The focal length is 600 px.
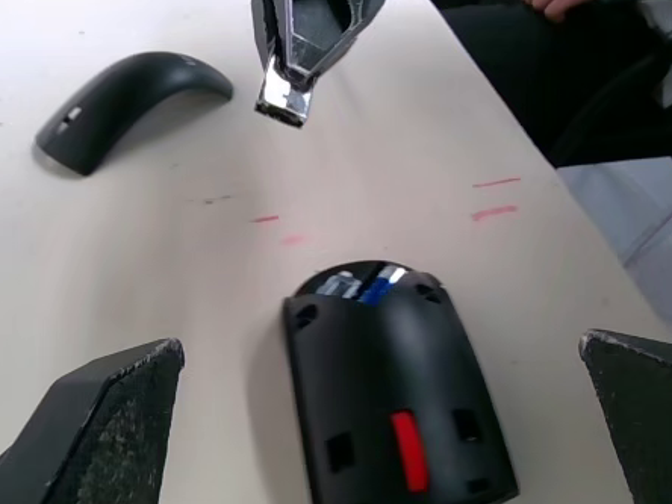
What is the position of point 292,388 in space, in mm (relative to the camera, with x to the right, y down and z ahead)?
(-15, 47, 203)

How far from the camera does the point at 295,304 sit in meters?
0.199

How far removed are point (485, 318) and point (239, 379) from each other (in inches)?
3.63

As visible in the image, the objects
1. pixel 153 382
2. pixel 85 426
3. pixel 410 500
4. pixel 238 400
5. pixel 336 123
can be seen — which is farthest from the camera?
pixel 336 123

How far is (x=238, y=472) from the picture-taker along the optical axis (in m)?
0.179

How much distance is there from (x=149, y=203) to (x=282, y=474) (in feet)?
0.518

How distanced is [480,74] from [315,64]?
24.1cm

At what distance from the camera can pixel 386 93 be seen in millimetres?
342

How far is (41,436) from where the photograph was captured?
6.4cm

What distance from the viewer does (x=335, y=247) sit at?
252 millimetres

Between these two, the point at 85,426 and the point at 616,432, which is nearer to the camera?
the point at 85,426

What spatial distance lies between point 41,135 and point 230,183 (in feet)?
0.364

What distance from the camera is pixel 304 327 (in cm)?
19.4

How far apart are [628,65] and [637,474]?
3.092 ft

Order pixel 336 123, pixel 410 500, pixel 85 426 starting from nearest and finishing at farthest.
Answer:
pixel 85 426 < pixel 410 500 < pixel 336 123

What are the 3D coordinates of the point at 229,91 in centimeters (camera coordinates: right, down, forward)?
(-6.2, -9.2, 34.9)

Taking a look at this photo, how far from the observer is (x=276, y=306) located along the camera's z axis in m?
0.230

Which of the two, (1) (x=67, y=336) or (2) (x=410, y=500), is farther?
(1) (x=67, y=336)

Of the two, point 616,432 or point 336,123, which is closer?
point 616,432

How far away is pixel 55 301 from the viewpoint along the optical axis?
0.238m

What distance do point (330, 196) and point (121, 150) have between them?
0.122 meters

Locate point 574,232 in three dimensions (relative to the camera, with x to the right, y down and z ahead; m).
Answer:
(0.099, -0.008, 0.248)

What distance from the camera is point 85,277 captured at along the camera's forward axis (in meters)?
0.248
